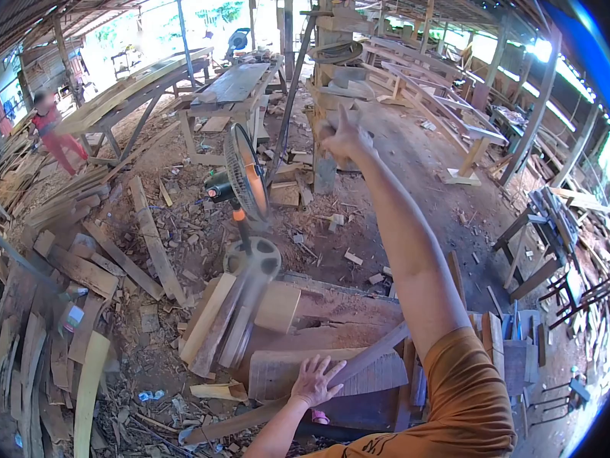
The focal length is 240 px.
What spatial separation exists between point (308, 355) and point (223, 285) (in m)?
0.356

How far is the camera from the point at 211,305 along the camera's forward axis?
0.682 meters

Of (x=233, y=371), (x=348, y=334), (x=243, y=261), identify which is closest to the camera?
(x=233, y=371)

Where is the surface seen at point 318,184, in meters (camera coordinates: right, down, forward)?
(0.104, -0.348, 1.824)

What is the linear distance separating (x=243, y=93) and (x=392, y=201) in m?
1.648

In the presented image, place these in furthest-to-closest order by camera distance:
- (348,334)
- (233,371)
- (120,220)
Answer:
1. (120,220)
2. (348,334)
3. (233,371)

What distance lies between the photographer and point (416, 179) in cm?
215.3

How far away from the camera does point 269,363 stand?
554 millimetres

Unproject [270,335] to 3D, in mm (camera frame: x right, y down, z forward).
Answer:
(-101, 329, 670)

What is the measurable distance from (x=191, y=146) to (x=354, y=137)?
1967mm

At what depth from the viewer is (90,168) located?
1990mm

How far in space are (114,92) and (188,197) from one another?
2.229 meters

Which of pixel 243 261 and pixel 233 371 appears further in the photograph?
pixel 243 261

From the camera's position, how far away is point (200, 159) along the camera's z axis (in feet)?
6.643

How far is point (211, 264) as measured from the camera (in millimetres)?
1539

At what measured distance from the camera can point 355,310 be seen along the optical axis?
73.4 cm

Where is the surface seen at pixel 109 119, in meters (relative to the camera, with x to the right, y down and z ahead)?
(-1.885, -1.095, 1.507)

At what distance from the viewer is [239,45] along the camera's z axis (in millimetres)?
2153

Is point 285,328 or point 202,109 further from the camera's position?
point 202,109

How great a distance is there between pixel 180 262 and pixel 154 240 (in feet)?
0.868

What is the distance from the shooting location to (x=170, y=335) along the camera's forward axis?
1220 mm

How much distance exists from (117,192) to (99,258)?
0.795 metres

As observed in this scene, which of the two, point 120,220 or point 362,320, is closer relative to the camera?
point 362,320
